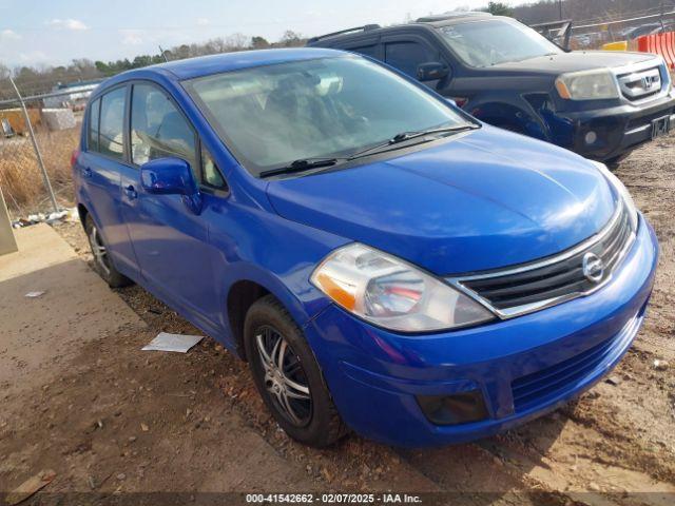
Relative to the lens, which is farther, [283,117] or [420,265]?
[283,117]

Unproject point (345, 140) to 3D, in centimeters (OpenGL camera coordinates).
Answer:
(4, 59, -300)

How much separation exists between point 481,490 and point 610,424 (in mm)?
732

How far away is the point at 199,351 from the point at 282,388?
1297 millimetres

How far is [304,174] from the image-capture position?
8.76 ft

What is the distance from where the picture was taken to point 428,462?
248 cm

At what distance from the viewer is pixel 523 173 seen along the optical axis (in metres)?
2.53

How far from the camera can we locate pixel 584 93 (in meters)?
5.18

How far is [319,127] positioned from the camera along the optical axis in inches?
120

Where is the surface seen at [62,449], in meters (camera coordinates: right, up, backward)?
(-1.44, -1.03, -2.99)

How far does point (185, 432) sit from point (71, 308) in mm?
2537

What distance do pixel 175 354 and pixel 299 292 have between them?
1860 mm

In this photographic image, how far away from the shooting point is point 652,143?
7.32m

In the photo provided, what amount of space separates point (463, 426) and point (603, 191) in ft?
4.24

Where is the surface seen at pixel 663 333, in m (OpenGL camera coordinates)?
(1.83, -0.45, -3.20)

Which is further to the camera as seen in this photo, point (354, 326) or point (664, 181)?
point (664, 181)

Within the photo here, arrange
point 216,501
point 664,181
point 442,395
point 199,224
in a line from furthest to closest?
point 664,181 > point 199,224 > point 216,501 > point 442,395

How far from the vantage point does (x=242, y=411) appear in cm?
306

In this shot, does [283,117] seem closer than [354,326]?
No

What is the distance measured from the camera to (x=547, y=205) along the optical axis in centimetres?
228

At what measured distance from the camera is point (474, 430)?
206 cm

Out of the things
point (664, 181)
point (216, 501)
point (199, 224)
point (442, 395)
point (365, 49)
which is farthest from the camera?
point (365, 49)

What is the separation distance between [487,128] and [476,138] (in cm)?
36
